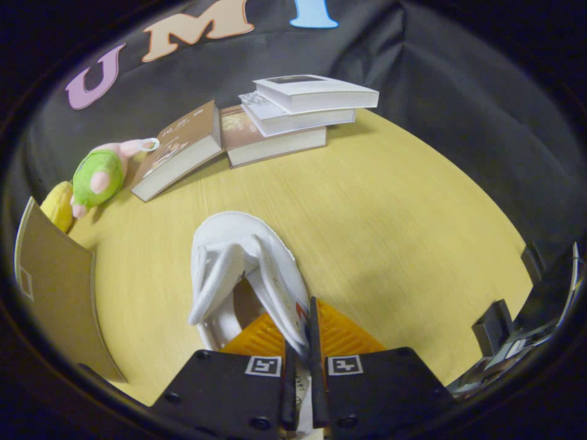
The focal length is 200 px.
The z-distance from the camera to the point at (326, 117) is 12 inches.
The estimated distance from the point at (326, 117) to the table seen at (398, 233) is 9 inches.
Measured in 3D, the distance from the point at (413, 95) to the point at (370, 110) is 9 inches.
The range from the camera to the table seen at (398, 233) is 9 inches.
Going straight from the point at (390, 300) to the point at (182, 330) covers 9 inches.
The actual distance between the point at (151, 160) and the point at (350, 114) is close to 14 inches.
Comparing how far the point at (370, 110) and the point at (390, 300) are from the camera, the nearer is the point at (390, 300).
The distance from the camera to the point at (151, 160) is 11 inches.
